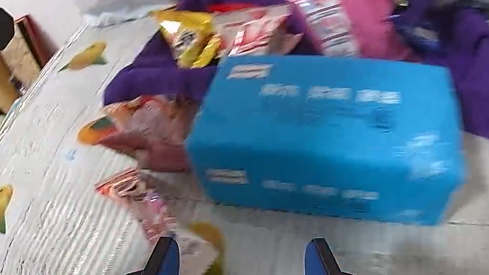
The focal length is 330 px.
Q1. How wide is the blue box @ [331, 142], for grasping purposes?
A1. 9.9cm

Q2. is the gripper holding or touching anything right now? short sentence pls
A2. No, the gripper doesn't appear to be holding anything; its fingers are open.

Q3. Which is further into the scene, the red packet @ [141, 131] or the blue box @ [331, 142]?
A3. the red packet

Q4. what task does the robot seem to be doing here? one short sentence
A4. It looks like it's picking up or sorting packaged items on a table.

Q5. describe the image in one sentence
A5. A blue box sits on a white patterned surface with several colorful packets around it, some lying on purple fabric, and two gripper tips show at the bottom edge.

